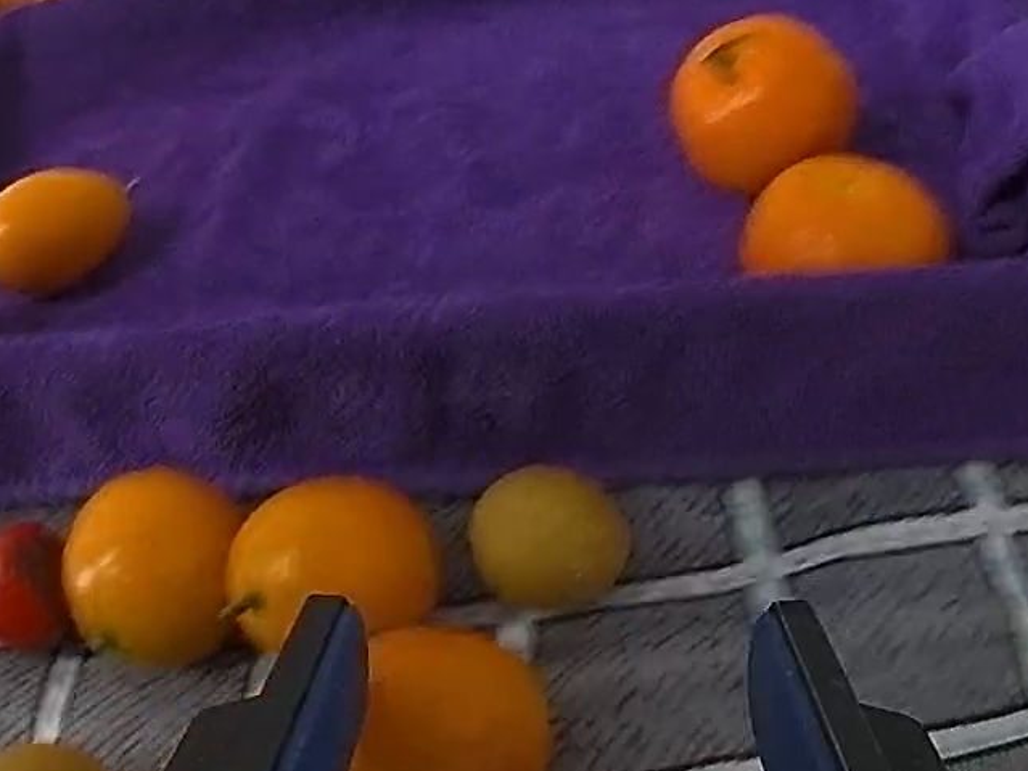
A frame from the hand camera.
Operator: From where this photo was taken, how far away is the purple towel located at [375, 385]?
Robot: 16.6 centimeters.
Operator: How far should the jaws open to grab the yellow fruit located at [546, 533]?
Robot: 2.5 centimeters.
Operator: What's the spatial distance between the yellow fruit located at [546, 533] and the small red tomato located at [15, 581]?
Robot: 9.4 centimeters.
